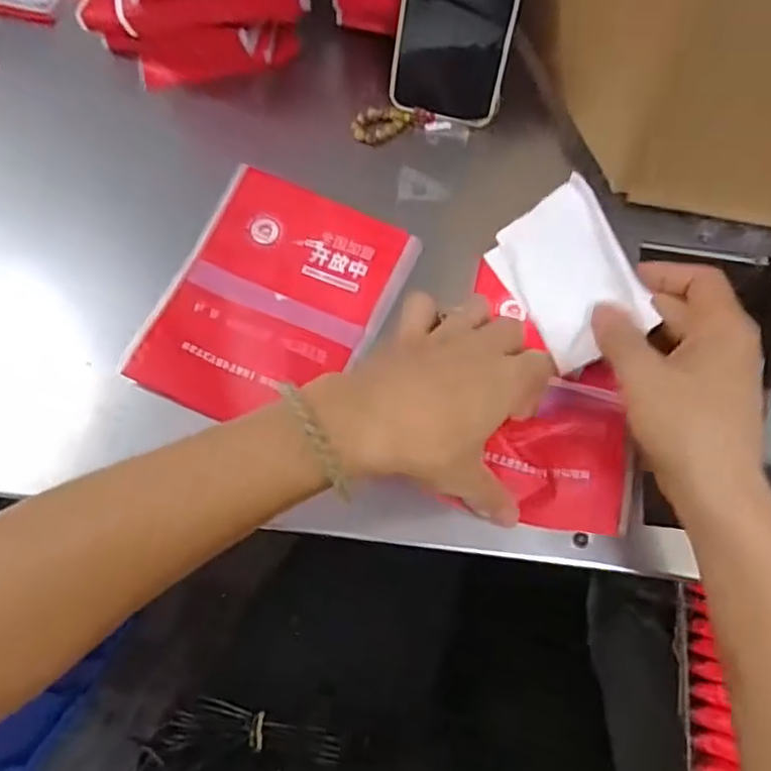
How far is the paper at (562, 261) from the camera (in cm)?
37.5
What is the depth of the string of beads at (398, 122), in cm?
44.6
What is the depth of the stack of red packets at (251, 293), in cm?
39.0
